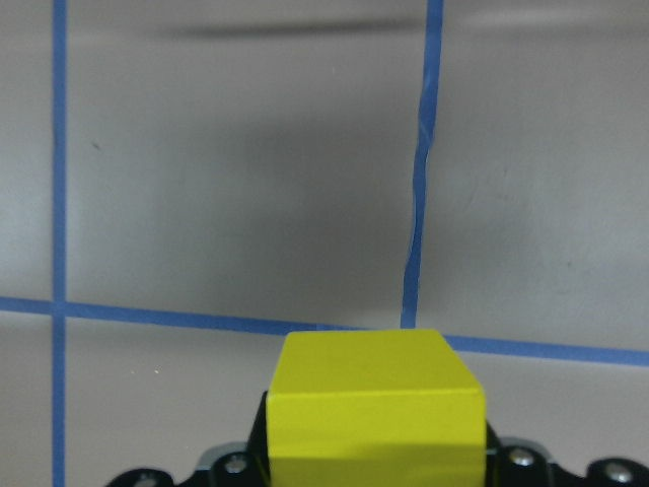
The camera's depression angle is 83 deg.
